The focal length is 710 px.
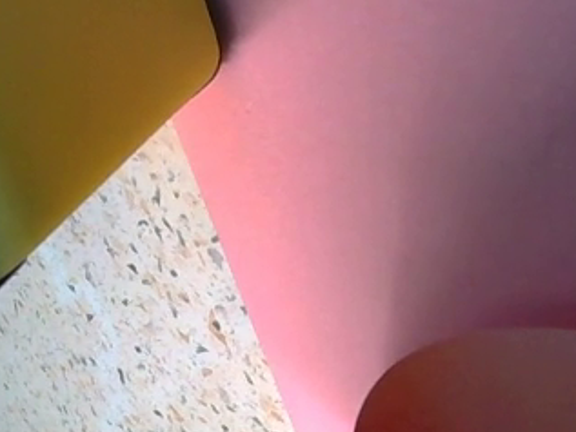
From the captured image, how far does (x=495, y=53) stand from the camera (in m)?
0.065

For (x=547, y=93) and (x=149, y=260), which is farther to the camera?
(x=149, y=260)

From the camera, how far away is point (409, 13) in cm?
7.0

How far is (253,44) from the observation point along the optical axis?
0.288ft

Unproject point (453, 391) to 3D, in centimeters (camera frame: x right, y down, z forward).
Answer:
(2.0, 2.1, 8.4)

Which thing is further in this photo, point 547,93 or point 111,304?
point 111,304

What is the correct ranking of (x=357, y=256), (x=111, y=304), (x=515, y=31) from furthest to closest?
1. (x=111, y=304)
2. (x=357, y=256)
3. (x=515, y=31)

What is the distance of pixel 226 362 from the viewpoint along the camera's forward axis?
12.3 cm

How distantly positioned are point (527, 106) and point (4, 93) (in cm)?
4.7

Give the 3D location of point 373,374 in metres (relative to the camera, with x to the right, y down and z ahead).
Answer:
(0.012, 0.022, 0.096)

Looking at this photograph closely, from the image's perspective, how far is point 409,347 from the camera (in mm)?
89

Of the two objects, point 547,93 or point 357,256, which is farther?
point 357,256

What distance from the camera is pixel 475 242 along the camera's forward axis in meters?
0.076

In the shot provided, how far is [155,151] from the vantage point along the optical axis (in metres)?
0.113

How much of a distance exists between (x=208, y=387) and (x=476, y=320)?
0.214 ft

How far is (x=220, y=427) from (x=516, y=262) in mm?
79

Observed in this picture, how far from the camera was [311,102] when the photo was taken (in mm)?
84

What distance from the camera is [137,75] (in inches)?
3.03

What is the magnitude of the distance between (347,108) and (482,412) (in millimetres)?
39

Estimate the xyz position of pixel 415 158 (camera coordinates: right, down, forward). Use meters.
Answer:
(0.014, -0.006, 0.077)

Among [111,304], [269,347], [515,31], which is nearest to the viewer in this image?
[515,31]

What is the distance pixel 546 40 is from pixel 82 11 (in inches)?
1.75

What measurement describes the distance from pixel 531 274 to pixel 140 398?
0.105 m
